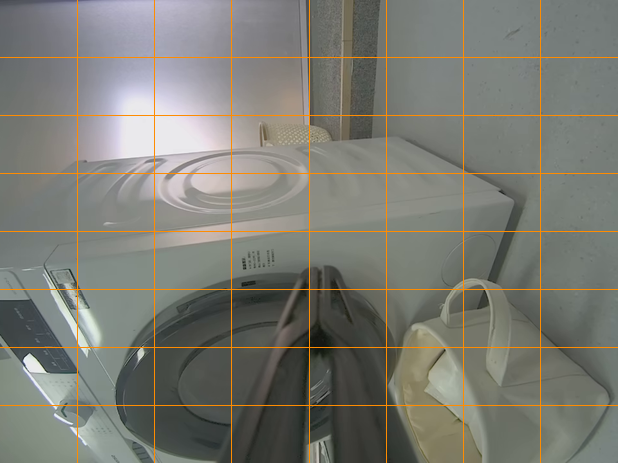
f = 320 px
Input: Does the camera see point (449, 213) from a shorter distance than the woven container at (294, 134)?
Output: Yes
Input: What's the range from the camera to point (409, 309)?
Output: 59.6 cm
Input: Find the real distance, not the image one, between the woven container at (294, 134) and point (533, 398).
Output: 98.3 cm
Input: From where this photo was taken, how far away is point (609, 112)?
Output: 37.8 cm
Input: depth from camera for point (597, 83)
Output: 38.8 cm
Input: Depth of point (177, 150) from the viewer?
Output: 126.1 cm
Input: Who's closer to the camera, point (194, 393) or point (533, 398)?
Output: Point (533, 398)
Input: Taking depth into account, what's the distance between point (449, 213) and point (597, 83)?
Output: 25.7 cm
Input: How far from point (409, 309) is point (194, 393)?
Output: 43.8 cm
